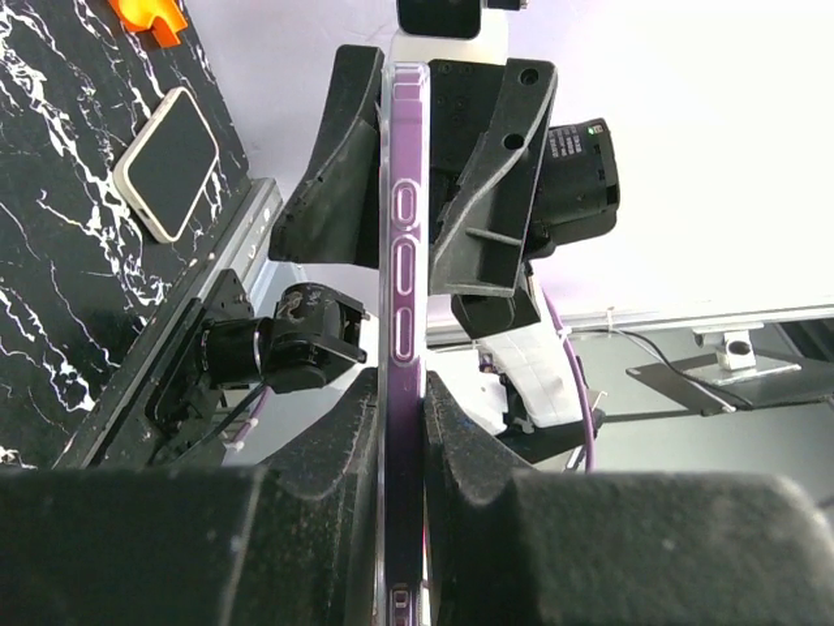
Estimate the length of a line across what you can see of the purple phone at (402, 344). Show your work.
Real size ≈ 1.0 cm
Edge pixels: (379, 344), (424, 345)
Apparent size = √((424 − 379)² + (345 − 344)²) = 45 px
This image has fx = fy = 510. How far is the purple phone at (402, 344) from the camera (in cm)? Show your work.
Depth = focal length × real size ÷ apparent size = 510 × 1.0 ÷ 45 = 11.3 cm
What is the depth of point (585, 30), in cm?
52.8
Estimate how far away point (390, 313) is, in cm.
11.5
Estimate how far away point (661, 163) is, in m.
0.626
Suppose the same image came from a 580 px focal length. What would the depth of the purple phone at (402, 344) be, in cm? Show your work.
Depth = focal length × real size ÷ apparent size = 580 × 1.0 ÷ 45 = 12.9 cm
